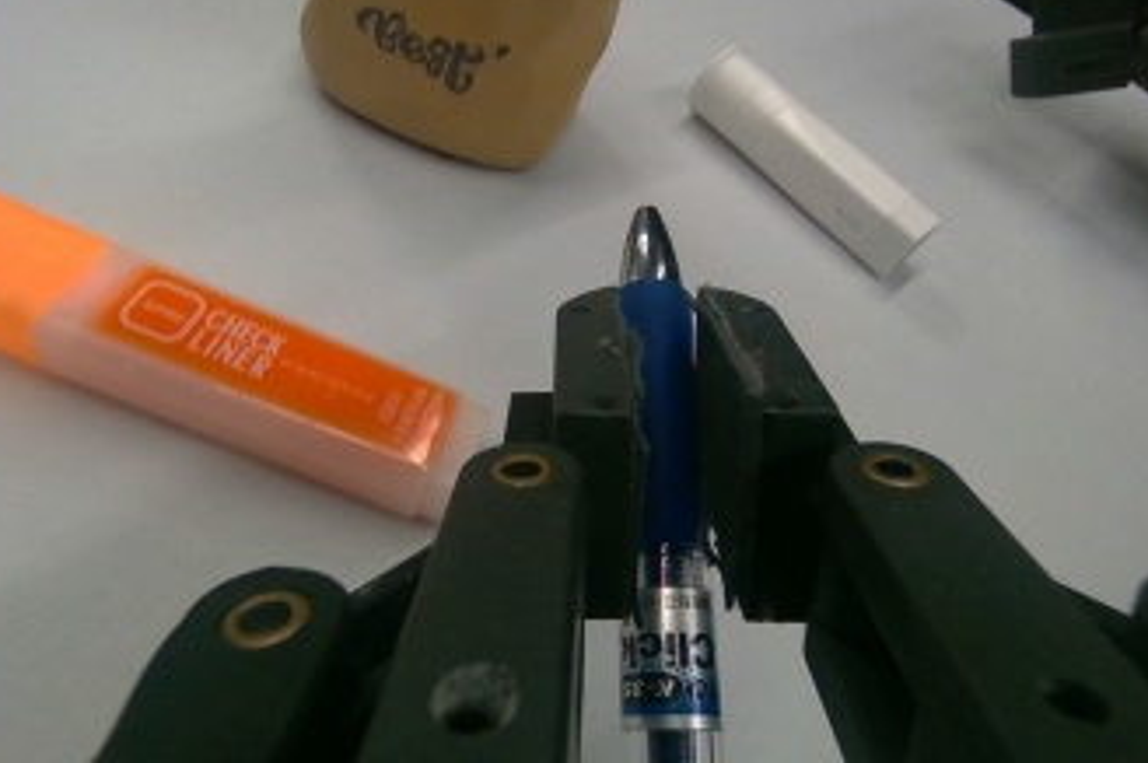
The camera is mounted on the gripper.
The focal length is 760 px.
Measured across, the white tube at pixel <817, 159> comes to 2.5 centimeters.
Between the blue click pen at pixel <663, 432> and the cup at pixel <474, 29>, the nearer to the camera turns out to be the blue click pen.
The distance separating the white tube at pixel <817, 159> and the cup at pixel <474, 29> is roughly 11.6 centimeters.
Measured from the camera, the white tube at pixel <817, 159> is 23.9 centimeters away.
The object referred to as the white tube at pixel <817, 159> is roughly 8.9 centimeters long.
